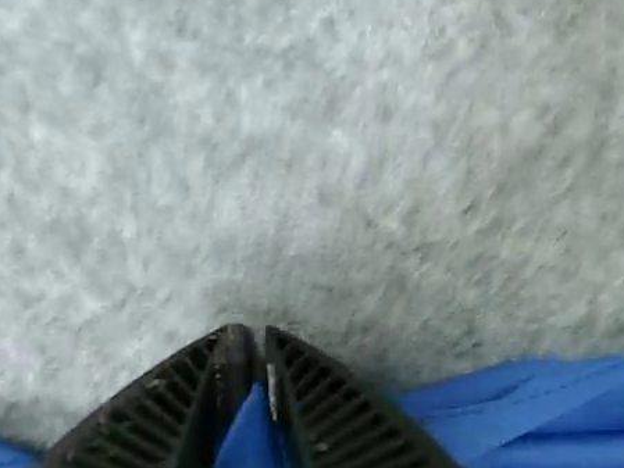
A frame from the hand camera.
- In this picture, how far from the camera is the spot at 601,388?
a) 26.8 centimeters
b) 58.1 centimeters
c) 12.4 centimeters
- c
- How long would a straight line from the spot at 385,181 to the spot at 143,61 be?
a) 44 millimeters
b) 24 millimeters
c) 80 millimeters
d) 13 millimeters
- a
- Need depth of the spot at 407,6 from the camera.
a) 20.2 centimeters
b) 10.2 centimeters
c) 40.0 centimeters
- b
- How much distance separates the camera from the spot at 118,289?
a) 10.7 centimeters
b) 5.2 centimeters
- a
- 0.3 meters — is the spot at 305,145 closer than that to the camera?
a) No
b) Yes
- b
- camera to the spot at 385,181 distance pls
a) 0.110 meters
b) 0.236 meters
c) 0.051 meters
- a
